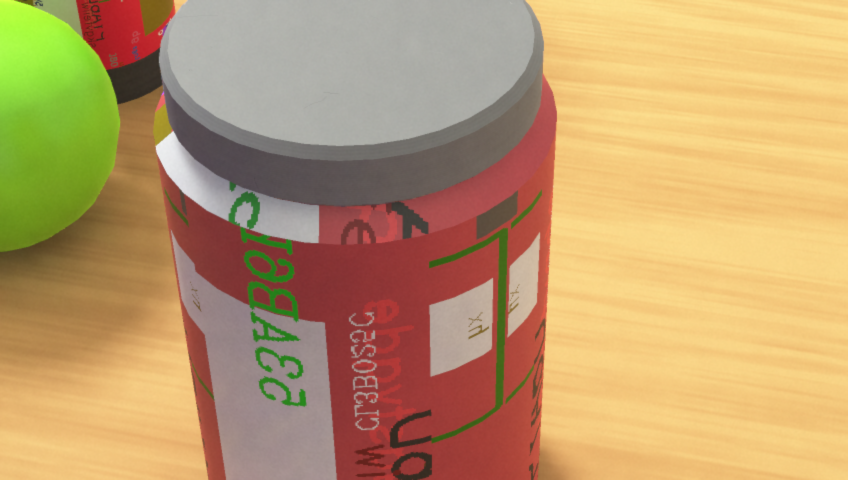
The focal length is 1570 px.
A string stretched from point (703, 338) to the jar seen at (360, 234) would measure 18 centimetres.
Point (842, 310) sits 46 centimetres from the camera.
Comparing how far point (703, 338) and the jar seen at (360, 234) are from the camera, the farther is point (703, 338).
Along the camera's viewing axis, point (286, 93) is 31 centimetres out.
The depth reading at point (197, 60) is 32 centimetres.
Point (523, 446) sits 38 centimetres from the camera.
